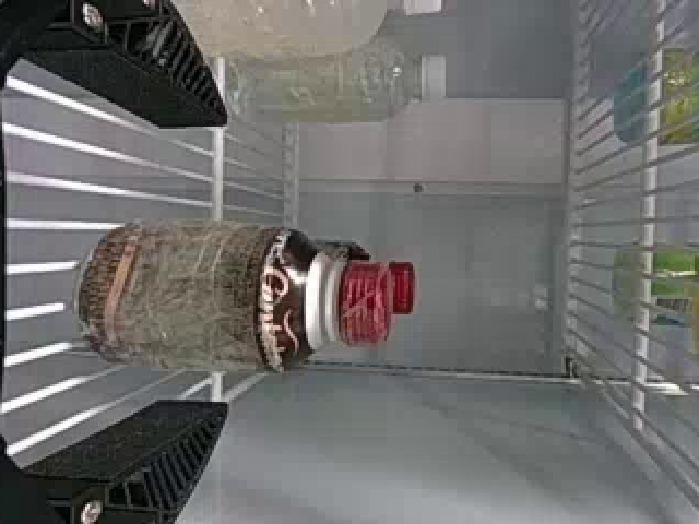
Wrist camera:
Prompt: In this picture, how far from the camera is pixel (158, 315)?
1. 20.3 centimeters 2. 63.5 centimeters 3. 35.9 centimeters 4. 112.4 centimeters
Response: 1. 20.3 centimeters

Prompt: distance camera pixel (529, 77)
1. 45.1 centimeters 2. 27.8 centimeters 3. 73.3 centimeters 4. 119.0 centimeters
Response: 1. 45.1 centimeters

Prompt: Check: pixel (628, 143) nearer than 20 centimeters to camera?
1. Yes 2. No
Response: 2. No

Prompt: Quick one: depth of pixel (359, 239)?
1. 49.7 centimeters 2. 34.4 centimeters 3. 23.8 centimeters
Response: 1. 49.7 centimeters

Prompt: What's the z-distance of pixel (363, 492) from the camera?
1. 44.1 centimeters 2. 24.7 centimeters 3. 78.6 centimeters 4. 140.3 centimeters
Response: 2. 24.7 centimeters

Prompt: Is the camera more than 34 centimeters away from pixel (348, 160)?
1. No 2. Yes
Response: 2. Yes

